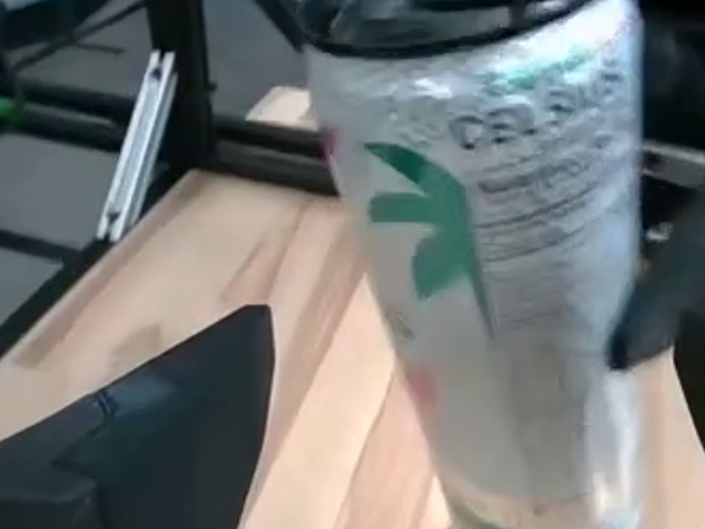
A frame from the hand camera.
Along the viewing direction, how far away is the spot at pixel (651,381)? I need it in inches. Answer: Looks like 17.3 inches.
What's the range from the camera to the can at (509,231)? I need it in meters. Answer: It's roughly 0.110 meters from the lens.
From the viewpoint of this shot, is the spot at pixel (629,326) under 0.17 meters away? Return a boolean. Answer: True
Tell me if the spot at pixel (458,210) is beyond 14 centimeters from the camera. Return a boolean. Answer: False
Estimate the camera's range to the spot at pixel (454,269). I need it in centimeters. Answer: 11.6 centimeters from the camera.
